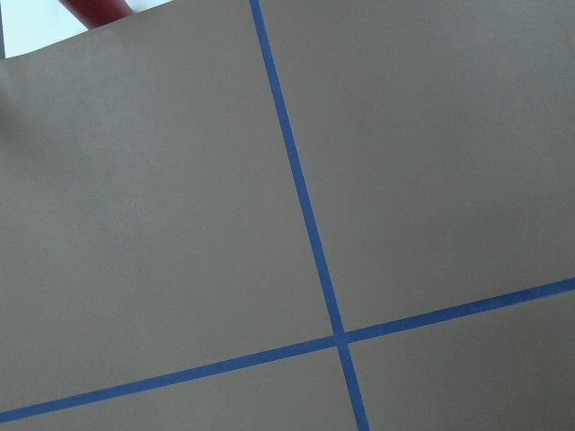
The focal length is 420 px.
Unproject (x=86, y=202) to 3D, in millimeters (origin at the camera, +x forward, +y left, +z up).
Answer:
(453, 218, 17)

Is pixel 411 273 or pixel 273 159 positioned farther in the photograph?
pixel 273 159

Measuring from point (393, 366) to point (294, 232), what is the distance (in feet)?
0.499

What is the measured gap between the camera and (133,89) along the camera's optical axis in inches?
18.35

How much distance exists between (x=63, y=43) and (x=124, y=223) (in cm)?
23.8

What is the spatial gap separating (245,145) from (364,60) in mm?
149

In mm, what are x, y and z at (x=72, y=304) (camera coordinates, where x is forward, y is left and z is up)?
(436, 225, -91)

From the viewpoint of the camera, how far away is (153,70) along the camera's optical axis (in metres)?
0.466

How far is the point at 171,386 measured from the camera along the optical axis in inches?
15.93

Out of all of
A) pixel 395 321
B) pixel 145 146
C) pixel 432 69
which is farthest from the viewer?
pixel 145 146

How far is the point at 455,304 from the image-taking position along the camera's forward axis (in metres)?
0.373

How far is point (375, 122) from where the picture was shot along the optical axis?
1.356ft

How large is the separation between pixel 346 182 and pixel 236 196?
0.111 metres

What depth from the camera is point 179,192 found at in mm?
436

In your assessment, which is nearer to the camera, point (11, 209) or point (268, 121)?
point (268, 121)

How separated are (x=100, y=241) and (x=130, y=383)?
0.486 feet

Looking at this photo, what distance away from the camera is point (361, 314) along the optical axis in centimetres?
38.5

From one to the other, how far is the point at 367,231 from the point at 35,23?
1.741 feet

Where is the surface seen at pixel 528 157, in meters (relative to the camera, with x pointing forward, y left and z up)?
(0.383, -0.221, 0.056)

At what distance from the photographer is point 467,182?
0.389m

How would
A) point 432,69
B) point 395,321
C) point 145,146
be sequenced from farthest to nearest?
point 145,146, point 432,69, point 395,321

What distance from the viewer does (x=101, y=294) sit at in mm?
432

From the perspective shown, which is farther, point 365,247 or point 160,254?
point 160,254
